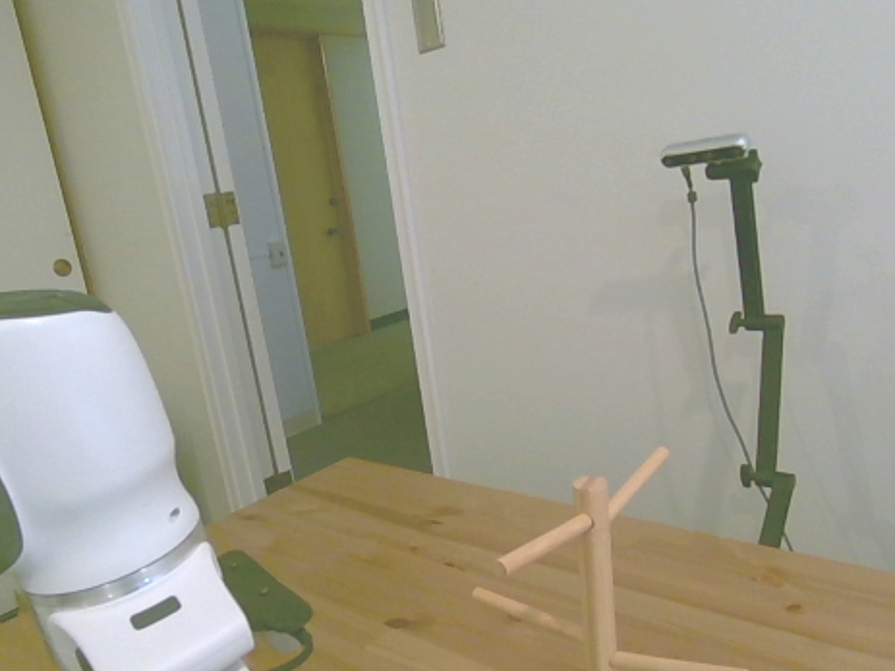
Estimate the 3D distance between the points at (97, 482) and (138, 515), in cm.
2.7
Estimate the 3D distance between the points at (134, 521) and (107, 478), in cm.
2.6
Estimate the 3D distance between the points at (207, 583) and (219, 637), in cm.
3.4
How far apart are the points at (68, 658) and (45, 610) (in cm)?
2.5
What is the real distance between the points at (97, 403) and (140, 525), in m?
0.06
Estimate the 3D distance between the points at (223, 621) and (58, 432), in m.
0.11
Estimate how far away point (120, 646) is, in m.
0.33
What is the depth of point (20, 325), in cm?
32.2
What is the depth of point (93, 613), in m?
0.35
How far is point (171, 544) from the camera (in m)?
0.37
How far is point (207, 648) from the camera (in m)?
0.34
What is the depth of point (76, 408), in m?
0.33
